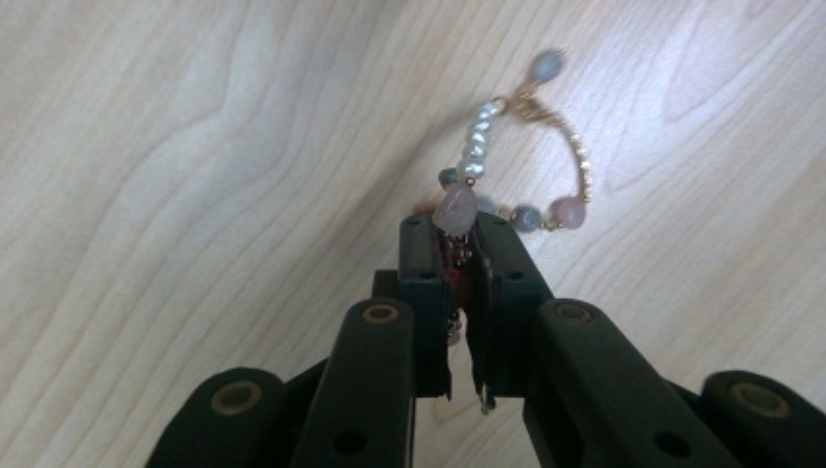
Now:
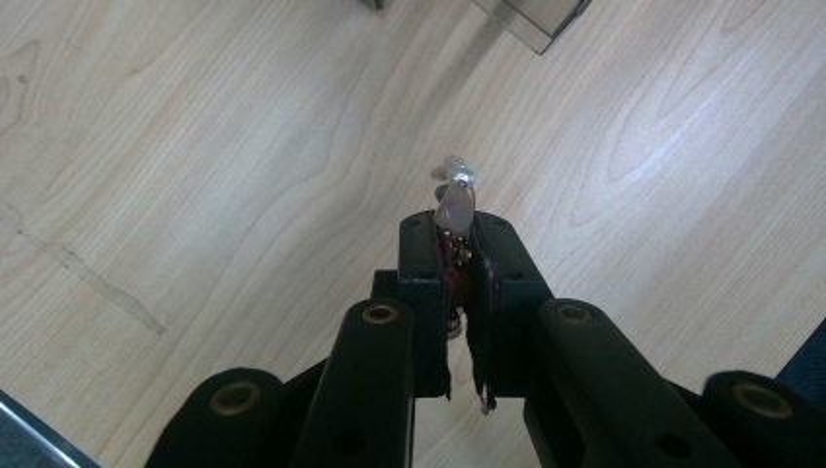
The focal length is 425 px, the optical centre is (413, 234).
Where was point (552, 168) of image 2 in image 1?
[576, 100]
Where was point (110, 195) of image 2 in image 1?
out of view
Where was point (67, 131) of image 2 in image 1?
out of view
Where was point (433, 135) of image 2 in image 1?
[392, 48]
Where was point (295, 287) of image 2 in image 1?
[189, 288]
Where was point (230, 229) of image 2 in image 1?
[81, 201]
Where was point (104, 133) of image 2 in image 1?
out of view
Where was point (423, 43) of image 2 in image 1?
out of view
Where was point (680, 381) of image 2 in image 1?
hidden
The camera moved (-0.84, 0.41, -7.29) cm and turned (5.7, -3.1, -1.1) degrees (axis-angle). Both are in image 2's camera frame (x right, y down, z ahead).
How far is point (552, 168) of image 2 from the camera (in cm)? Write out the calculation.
Same point in image 1: (576, 100)
Lens distortion: small
Without the rotation = (576, 100) rotated by (-5.7, 3.1, 1.1) degrees = (601, 146)
Parallax in x = 601 − 552 = 49 px
Pixels from centre = 601 − 413 = 188 px
Depth = (focal length × move right − pixels from centre × move ahead) ÷ parallax = (425 × (-0.84) − 188 × (-7.29)) ÷ 49 = (-357 − (-1370.52)) ÷ 49 = 1013.52 ÷ 49 = 20.7 cm
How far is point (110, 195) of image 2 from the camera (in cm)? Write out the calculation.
Same point in image 1: out of view, so can't triangulate
Depth ≈ 22.2 cm
